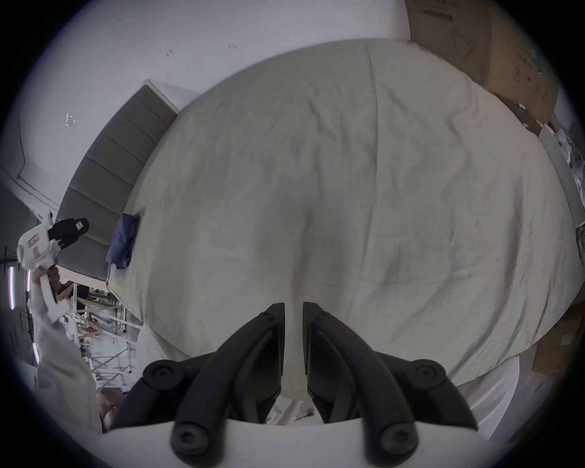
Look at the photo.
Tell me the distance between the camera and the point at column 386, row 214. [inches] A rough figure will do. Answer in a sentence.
From the lens, the point at column 386, row 214 is about 7 in away.
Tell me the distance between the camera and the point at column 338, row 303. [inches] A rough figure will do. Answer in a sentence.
The point at column 338, row 303 appears at a camera distance of 6 in.
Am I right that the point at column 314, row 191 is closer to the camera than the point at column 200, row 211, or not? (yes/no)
yes
